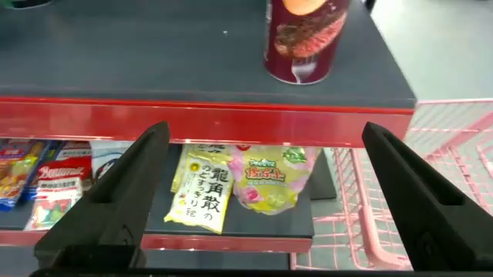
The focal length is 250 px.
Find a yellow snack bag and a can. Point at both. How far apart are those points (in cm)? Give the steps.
Yellow snack bag: pixel (271, 168), depth ≈ 48.9 cm
Can: pixel (305, 21), depth ≈ 18.7 cm
Difference in the image plane ≈ 14.4 cm
Depth difference = 48.9 - 18.7 = 30.2 cm
Distance = √(difference in the image plane² + depth difference²) = √(14.4² + 30.2²) = 33.5 cm
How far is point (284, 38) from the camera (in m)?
0.202
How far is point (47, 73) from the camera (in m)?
0.238
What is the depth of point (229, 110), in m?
0.224
